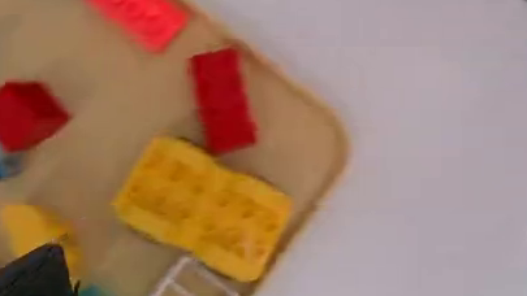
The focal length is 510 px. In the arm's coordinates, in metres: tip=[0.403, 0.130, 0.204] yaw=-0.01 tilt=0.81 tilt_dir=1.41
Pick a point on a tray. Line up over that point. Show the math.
Tray: at (141, 94)
Spot straight below the gripper: (255, 266)
Error right in the image ≈ -0.076 m
Error up in the image ≈ 0.106 m
Image right, in the arm's axes = (cos(yaw), sin(yaw)) = (cos(-0.01), sin(-0.01)) = (1.000, -0.010)
Image up, in the arm's axes = (-sin(yaw), cos(yaw)) = (0.010, 1.000)
Move = error right × image right + error up × image up = -0.076 × (1.000, -0.010) + 0.106 × (0.010, 1.000) = (-0.075, 0.107) m
New position = tip + move = (0.403, 0.130) + (-0.075, 0.107) = (0.328, 0.237) m
Distance to move = √((-0.075)² + 0.107²) = 0.131 m
Lined up before moving (within 0.02 m)? 0.131 ≥ 0.02, so no
